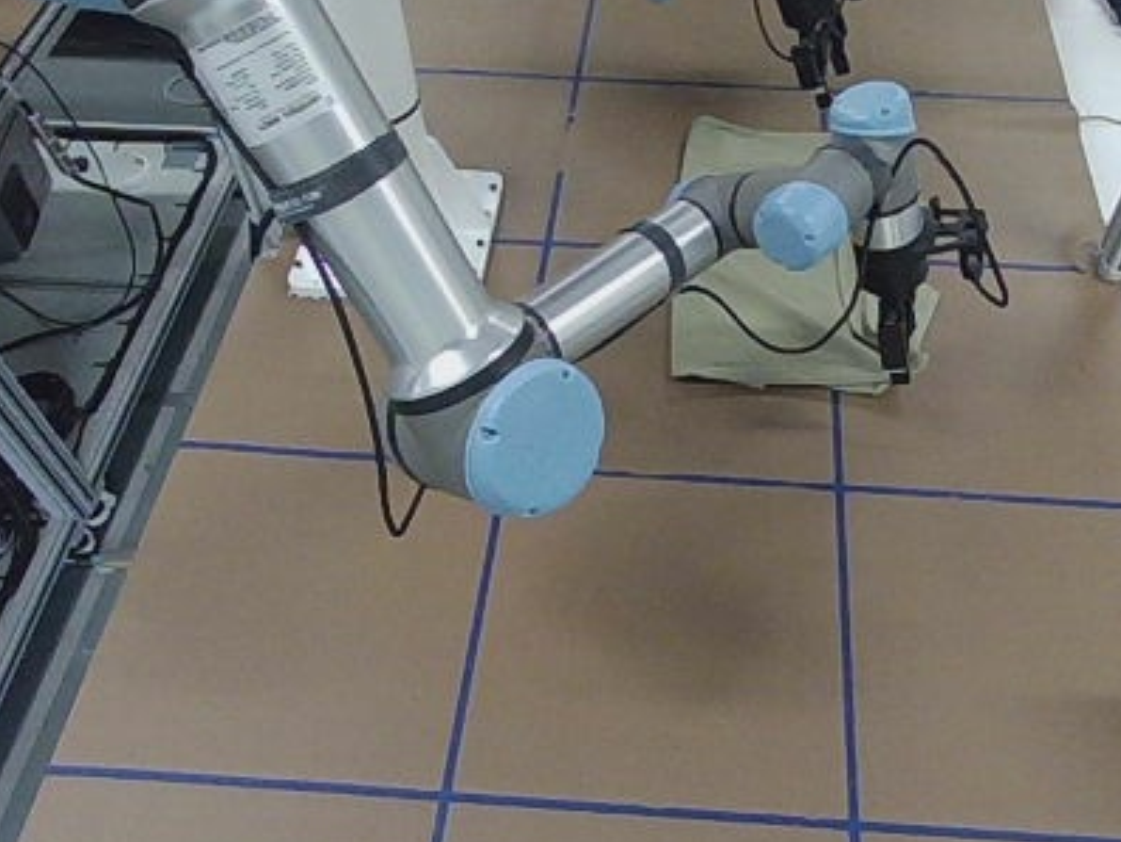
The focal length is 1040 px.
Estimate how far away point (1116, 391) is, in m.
1.32
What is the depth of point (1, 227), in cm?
244.8
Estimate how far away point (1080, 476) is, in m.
1.25
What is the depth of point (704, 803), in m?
1.01
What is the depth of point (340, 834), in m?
1.00
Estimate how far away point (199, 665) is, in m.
1.10
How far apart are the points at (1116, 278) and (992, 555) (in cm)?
49.7
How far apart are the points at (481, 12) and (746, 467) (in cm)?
106.4
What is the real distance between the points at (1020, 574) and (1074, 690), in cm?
14.6
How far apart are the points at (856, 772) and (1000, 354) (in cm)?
61.5
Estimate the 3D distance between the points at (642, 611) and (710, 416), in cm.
29.2
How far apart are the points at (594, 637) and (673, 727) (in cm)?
13.3
